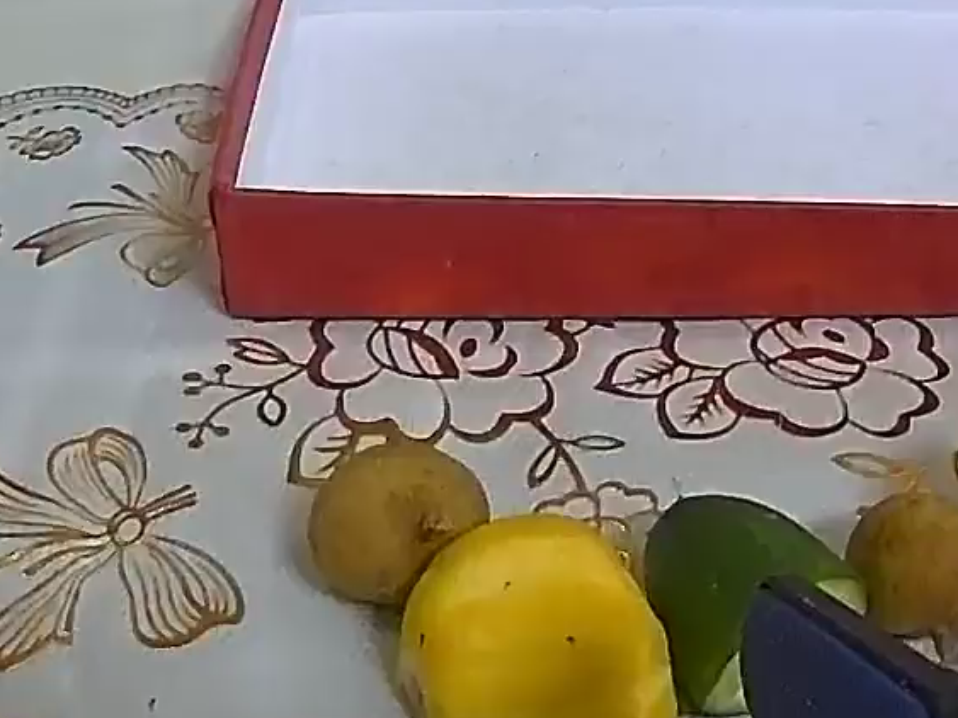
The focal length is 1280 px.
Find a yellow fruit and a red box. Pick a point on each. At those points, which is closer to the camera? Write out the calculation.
Yellow fruit: pixel (530, 637), depth ≈ 18.9 cm
Red box: pixel (482, 114), depth ≈ 36.8 cm
Depths: 18.9 < 36.8
Answer: yellow fruit
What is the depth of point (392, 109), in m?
0.374
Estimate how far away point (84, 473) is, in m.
0.253
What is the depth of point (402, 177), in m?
0.341
